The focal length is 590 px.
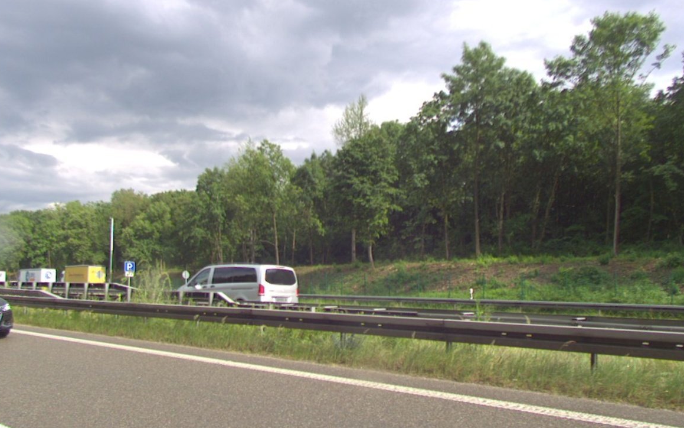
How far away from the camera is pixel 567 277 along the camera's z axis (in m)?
34.8

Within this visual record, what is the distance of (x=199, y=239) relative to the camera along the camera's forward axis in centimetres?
7851

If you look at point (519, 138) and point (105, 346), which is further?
point (519, 138)

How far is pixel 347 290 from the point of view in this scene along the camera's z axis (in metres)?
16.8

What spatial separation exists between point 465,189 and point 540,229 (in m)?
9.57

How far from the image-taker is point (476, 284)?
3882 cm

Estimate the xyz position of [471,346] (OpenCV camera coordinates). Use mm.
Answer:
(1928, 1918, 8770)

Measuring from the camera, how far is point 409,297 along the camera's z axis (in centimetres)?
4015

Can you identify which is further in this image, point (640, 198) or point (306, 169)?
point (306, 169)

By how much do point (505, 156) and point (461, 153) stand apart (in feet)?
15.1

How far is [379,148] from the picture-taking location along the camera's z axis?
4829cm

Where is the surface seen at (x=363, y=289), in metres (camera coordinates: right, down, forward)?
(0.63, 2.17, 17.46)

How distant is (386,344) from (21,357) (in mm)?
6339

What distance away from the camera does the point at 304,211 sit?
7570cm

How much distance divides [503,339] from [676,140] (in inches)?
1724

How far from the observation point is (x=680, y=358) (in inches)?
253

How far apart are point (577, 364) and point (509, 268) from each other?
34.0m

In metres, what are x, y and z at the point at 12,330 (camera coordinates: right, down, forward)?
(-8.48, 2.90, 14.56)

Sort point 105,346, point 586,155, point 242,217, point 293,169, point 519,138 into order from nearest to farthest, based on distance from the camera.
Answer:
point 105,346 < point 519,138 < point 586,155 < point 293,169 < point 242,217

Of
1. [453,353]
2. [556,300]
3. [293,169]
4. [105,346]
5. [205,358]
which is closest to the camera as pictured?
[453,353]

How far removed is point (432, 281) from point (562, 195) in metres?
24.5

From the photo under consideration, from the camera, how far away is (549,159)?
4817cm

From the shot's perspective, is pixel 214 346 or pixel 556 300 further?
pixel 556 300
